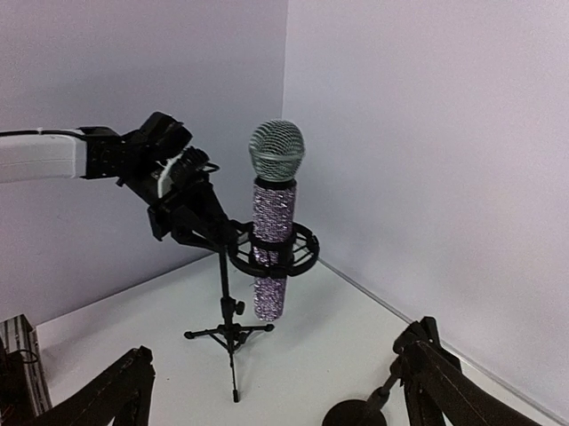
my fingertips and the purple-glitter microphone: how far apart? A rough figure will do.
roughly 20 cm

